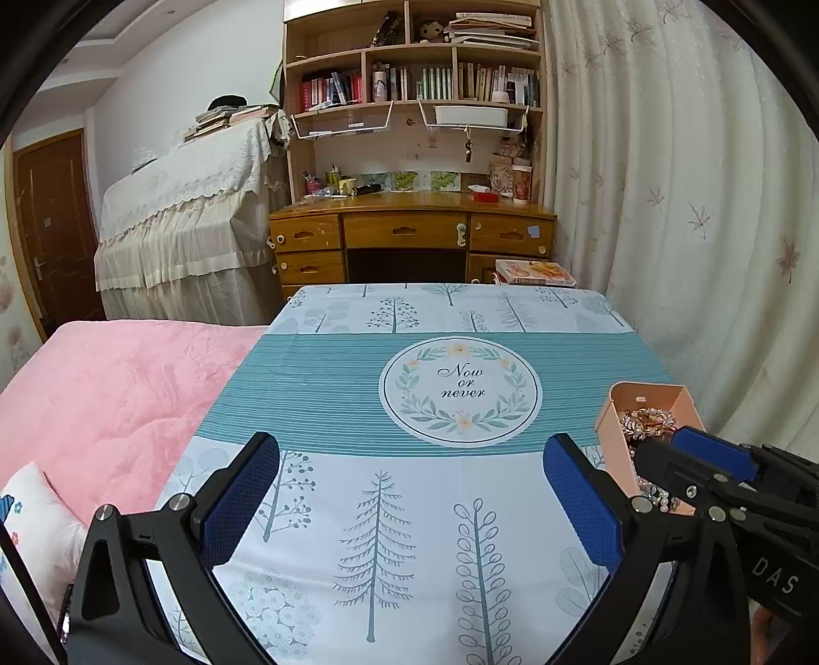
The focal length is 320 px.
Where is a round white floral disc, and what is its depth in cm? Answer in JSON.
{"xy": [450, 391], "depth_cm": 37.7}
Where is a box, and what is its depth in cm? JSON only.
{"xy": [476, 116], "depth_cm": 104.0}
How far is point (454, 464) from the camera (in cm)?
29.0
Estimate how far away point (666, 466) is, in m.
0.093
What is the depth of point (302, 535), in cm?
22.8
